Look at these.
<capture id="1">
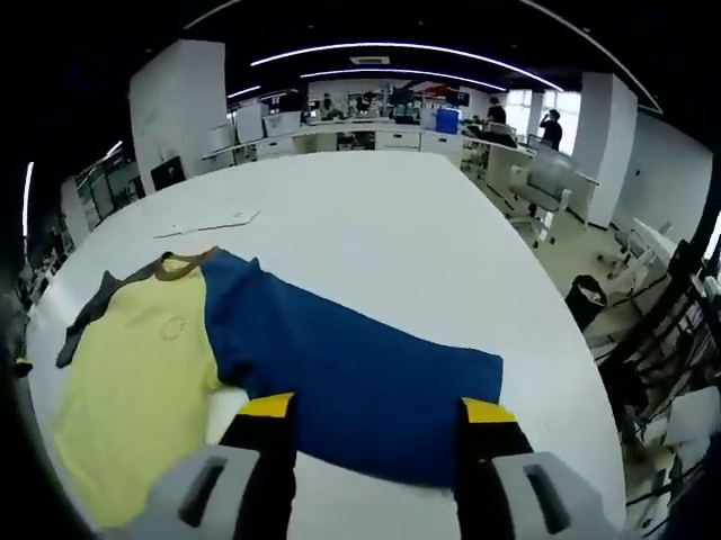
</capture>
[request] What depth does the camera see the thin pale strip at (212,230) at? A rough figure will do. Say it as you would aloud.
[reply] Fourteen inches
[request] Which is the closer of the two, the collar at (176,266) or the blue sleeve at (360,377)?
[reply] The blue sleeve
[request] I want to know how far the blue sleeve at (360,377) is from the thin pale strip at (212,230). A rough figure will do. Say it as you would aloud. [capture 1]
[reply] Fifteen inches
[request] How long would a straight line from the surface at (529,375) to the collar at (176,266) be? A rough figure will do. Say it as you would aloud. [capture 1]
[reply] Seventeen inches
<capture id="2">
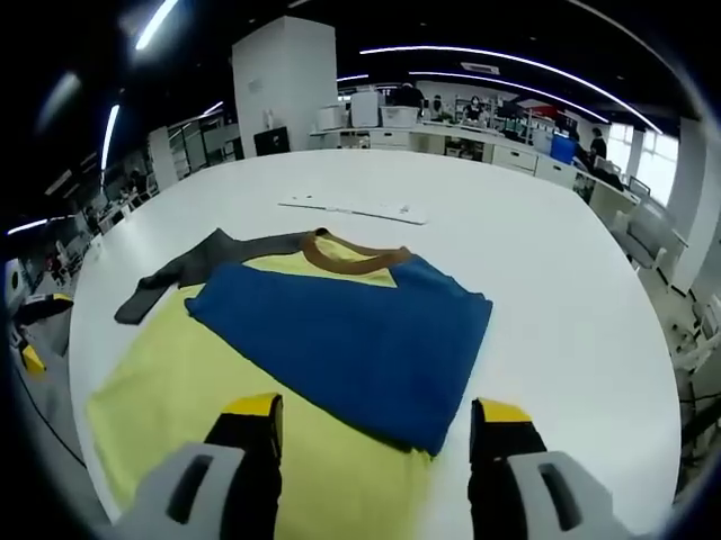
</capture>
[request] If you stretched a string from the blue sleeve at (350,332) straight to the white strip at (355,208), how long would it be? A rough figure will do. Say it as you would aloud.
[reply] Ten inches
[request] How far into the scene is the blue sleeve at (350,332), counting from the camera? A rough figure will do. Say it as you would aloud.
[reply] Seven inches
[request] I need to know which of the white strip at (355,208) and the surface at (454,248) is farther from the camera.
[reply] The white strip at (355,208)
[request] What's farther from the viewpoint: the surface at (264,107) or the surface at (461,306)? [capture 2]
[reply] The surface at (264,107)
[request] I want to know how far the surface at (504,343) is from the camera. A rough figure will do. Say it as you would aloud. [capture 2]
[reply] Seven inches
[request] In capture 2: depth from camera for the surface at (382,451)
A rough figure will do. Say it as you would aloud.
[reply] Five inches
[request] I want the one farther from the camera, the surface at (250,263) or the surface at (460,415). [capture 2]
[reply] The surface at (250,263)
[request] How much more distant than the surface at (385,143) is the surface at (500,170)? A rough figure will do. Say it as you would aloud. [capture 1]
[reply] Twenty-five inches
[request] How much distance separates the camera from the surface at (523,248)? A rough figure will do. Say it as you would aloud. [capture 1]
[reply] Twelve inches
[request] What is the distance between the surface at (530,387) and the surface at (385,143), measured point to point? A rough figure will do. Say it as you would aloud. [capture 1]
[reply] Eighty-four inches
